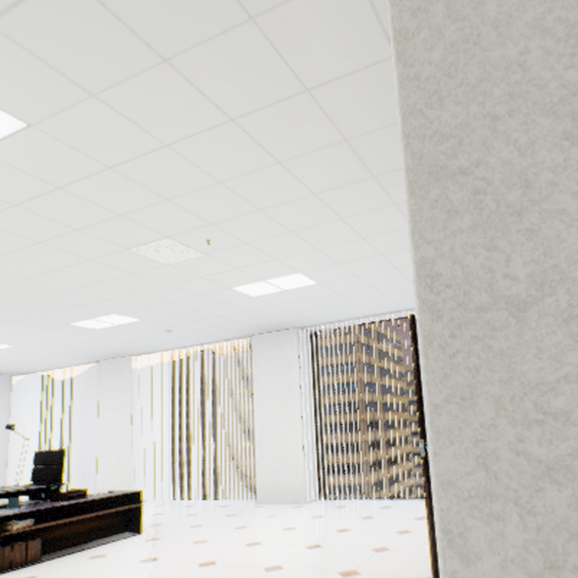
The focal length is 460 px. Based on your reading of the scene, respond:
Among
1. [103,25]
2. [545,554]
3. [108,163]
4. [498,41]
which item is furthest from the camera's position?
[108,163]

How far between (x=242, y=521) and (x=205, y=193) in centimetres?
475

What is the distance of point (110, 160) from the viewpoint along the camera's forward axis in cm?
331

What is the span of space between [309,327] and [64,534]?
462cm

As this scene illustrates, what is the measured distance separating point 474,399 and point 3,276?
18.4ft

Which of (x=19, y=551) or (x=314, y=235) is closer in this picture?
(x=314, y=235)

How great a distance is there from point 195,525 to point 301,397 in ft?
8.55

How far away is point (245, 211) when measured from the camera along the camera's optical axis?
3986 mm

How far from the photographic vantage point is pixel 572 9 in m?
0.89

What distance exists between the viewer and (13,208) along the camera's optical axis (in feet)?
12.9

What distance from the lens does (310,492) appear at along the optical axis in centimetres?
749

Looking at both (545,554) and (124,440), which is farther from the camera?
(124,440)

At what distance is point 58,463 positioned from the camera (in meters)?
6.86

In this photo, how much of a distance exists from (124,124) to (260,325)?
17.1ft

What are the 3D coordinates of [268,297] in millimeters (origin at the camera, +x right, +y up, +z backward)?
(-234, -156, -6374)

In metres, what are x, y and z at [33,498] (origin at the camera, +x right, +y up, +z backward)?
(-3.57, -3.01, -6.77)

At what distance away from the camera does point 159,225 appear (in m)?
4.23

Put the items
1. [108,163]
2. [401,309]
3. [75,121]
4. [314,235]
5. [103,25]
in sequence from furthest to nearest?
1. [401,309]
2. [314,235]
3. [108,163]
4. [75,121]
5. [103,25]

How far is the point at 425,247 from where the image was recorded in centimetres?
93

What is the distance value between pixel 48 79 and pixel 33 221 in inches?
70.4

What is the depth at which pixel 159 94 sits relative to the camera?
2721 mm

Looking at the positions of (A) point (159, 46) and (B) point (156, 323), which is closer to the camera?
(A) point (159, 46)

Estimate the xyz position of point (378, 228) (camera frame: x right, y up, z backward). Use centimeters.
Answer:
(85, 54, -432)
